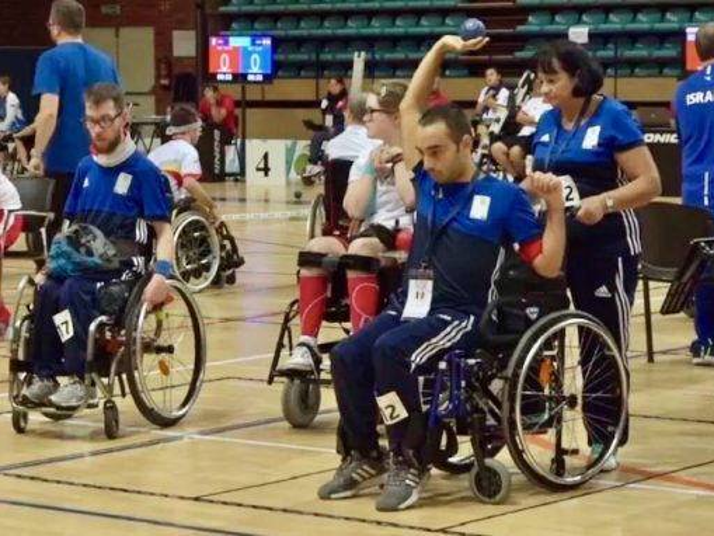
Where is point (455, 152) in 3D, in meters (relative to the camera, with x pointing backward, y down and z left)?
(-5.00, -0.31, -0.26)

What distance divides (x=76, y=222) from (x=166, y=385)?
0.84 metres

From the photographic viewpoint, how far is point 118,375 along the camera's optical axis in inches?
240

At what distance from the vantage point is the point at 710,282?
23.9ft

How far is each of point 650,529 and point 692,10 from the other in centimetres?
1736

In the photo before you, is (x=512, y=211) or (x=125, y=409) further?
(x=125, y=409)

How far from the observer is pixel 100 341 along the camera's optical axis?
6034mm

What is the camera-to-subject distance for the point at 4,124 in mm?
24766

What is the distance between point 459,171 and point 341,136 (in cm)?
296

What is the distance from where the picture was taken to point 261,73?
22.2m

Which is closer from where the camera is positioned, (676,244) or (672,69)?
(676,244)

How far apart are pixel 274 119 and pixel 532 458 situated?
1928 cm

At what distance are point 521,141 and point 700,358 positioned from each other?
1.62 metres

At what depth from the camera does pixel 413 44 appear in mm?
23107

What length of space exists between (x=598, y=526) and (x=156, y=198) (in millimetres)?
2201

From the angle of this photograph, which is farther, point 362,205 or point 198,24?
point 198,24

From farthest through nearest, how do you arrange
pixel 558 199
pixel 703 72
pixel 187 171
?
pixel 187 171 → pixel 703 72 → pixel 558 199

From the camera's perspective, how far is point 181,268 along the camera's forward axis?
10542 millimetres

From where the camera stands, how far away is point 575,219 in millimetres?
5260

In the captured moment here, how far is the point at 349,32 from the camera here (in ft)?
77.0

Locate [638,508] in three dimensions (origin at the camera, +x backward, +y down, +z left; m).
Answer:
(-4.92, 0.63, -0.74)

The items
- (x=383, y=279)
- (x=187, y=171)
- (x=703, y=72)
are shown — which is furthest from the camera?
(x=187, y=171)

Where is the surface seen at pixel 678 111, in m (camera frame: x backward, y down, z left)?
(-7.66, -0.64, -1.31)
